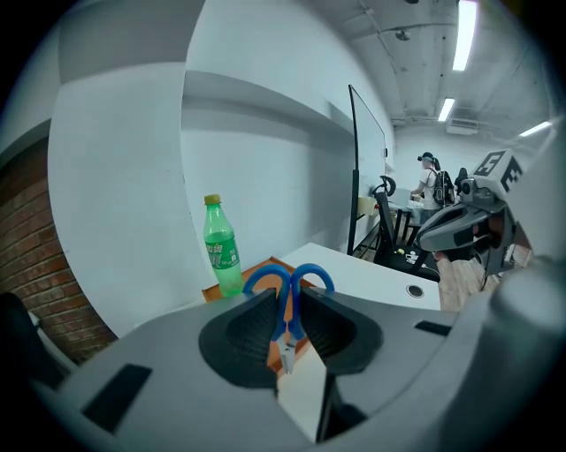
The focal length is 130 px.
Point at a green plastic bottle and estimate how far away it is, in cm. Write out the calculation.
Location: (223, 254)
Edge pixels: (207, 248), (236, 242)
Size in the image = √((236 - 207)² + (248 - 242)²) = 30 px
Actual size ≈ 5.7 cm
Distance from the camera = focal length × actual size / size in the image = 130 × 5.7 / 30 = 24.7 cm
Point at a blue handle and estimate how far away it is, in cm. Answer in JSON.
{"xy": [305, 268], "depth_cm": 10.0}
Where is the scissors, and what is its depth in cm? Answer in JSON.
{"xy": [289, 282], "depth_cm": 10.0}
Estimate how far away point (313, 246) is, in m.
0.66
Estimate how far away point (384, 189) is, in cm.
122.6
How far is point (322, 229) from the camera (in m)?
1.13
